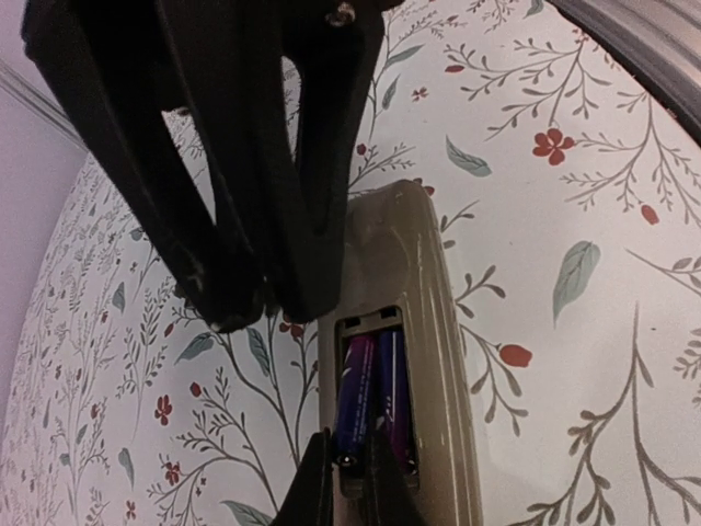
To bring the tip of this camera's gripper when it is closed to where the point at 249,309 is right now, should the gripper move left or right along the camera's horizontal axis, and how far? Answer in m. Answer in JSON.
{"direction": "left", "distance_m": 0.020}

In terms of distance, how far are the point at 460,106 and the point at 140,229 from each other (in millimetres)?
263

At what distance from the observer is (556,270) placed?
112mm

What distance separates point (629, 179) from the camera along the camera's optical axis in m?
0.109

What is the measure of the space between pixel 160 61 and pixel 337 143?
4.3 cm

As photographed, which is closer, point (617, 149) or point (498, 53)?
point (617, 149)

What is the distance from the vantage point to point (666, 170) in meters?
0.102

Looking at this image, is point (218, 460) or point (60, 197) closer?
point (218, 460)

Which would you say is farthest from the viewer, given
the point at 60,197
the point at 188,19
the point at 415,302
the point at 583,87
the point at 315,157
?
the point at 60,197

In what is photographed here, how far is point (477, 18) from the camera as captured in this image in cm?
19.4

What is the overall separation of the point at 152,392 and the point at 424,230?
0.173 m

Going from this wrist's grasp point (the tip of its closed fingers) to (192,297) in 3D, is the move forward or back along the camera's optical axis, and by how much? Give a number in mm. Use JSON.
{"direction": "back", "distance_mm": 28}

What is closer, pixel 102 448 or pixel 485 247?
pixel 485 247

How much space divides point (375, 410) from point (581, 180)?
0.110 m

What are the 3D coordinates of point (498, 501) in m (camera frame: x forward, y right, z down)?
(0.089, 0.045, 0.072)

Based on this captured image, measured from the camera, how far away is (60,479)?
202mm

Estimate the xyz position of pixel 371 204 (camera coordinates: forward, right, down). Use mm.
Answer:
(137, 9, -20)

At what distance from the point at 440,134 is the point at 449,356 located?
107 mm

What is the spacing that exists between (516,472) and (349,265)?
0.284ft

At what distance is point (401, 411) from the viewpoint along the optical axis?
0.322ft

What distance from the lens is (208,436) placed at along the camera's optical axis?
0.498ft

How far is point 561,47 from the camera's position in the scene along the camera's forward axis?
0.496 feet

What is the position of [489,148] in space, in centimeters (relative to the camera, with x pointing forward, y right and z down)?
(14.7, 6.1, -4.7)

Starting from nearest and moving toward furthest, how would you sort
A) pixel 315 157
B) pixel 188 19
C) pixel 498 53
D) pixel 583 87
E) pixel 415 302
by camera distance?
pixel 188 19, pixel 315 157, pixel 415 302, pixel 583 87, pixel 498 53

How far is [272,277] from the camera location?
62 mm

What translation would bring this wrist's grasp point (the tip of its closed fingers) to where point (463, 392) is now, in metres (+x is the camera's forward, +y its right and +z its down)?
(0.005, 0.033, -0.013)

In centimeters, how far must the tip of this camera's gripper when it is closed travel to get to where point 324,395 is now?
2.3
